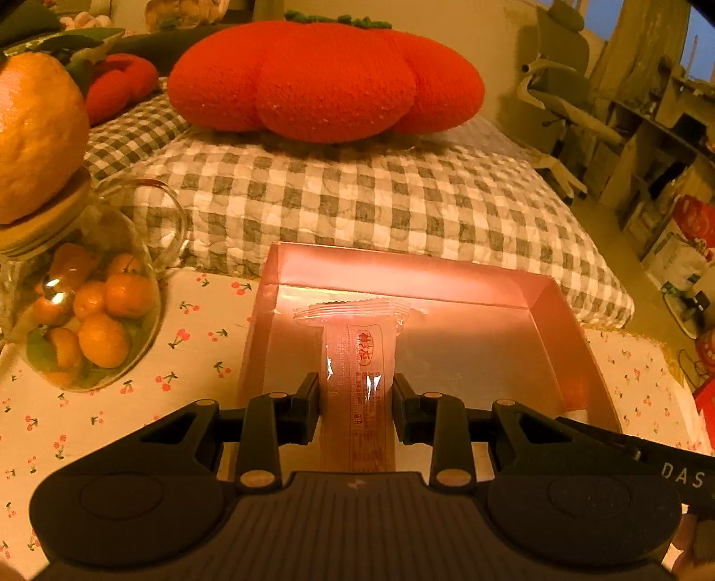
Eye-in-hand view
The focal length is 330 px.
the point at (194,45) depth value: 9 inches
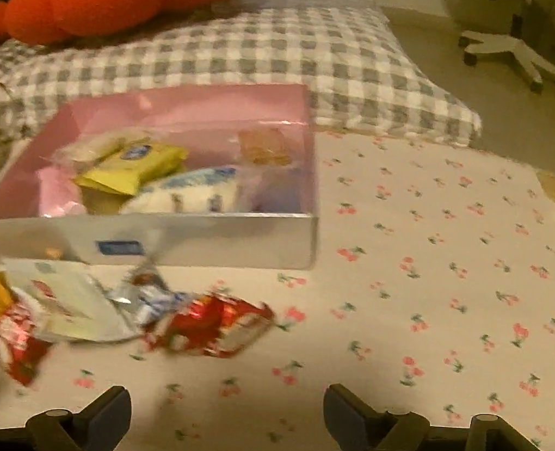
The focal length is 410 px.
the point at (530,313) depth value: 9 inches
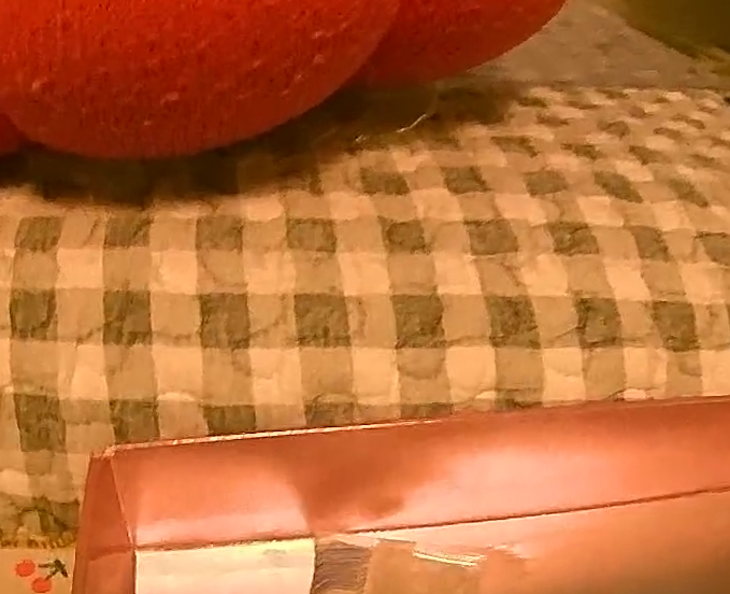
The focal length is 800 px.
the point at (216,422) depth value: 10 inches
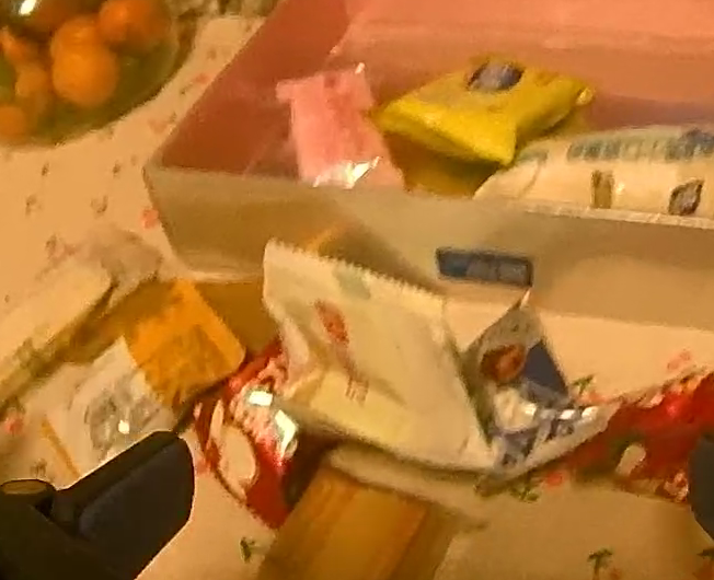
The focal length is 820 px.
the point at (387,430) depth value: 8 inches
